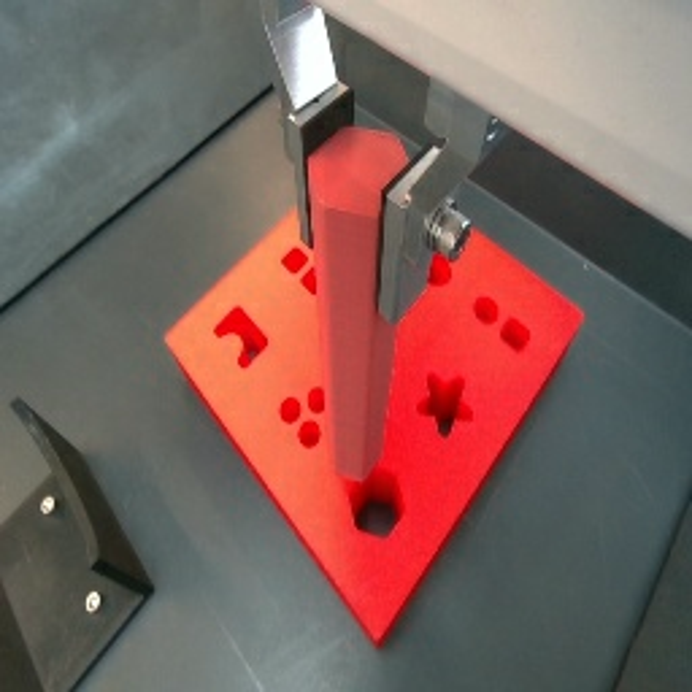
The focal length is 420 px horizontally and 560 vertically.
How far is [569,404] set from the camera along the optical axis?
334mm

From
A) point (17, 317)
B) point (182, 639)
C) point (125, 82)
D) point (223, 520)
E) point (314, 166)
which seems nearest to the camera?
point (314, 166)

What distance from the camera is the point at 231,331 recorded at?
13.45 inches

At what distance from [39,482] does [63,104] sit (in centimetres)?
29.5

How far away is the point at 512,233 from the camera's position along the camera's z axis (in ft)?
1.348

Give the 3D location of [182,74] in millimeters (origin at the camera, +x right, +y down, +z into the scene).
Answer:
(-182, -238, 488)

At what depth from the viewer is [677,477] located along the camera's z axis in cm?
30.5

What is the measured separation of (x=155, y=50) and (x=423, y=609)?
0.505 metres

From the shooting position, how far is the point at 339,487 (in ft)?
0.885

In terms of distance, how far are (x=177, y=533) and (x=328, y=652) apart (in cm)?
12.9

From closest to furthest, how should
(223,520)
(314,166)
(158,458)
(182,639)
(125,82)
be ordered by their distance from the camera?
(314,166)
(182,639)
(223,520)
(158,458)
(125,82)

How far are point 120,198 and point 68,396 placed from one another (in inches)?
7.09

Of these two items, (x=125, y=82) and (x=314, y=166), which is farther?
(x=125, y=82)

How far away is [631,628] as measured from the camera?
0.268 meters

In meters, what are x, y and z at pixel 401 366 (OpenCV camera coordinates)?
(0.045, 0.011, 0.302)

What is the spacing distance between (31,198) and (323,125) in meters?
0.436

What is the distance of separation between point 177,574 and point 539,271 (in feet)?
1.185

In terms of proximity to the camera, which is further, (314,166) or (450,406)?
(450,406)

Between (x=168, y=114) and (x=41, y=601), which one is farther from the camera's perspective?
(x=168, y=114)

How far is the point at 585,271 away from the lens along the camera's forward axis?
0.387 meters

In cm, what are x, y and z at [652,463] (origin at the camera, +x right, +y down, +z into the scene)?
(23.3, 6.6, 31.0)

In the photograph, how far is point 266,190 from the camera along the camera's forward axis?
18.19 inches

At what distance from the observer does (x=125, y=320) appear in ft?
1.321
